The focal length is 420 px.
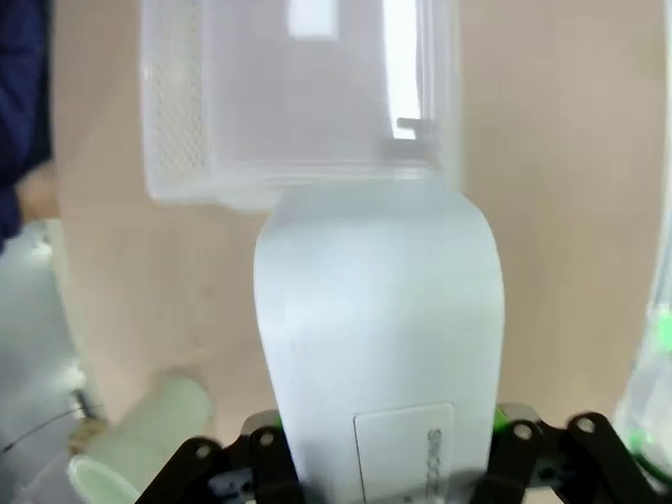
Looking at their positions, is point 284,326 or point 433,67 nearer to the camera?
point 284,326

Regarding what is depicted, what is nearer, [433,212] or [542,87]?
[433,212]

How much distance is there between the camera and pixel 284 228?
0.267 ft

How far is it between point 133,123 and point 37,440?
2010 mm

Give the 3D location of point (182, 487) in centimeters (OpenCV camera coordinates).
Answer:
(-3.7, 5.6, 8.7)

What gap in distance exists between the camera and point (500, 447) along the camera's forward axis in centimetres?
9.3

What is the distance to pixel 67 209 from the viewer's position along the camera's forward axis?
40.0cm

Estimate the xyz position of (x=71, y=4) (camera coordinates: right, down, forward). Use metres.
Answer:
(-0.284, -0.263, 0.333)

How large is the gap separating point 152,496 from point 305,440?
41 mm

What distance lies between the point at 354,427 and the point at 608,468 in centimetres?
6.2

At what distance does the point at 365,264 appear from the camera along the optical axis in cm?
7.7

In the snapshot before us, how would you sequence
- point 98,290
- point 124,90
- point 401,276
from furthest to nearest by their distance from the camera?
point 98,290 > point 124,90 > point 401,276

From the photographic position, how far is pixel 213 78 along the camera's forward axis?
13.05 inches

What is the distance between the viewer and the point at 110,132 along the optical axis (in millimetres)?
364

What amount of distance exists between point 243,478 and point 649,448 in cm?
63.1

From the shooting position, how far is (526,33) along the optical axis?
10.82 inches

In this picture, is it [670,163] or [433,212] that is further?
[670,163]

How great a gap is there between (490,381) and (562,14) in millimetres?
316

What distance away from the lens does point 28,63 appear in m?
0.35

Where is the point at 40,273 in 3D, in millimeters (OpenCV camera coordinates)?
(-1415, 98, 1682)

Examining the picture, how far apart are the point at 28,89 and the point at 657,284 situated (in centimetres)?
79.1

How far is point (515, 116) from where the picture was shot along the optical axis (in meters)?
0.30

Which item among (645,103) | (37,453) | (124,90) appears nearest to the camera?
(645,103)
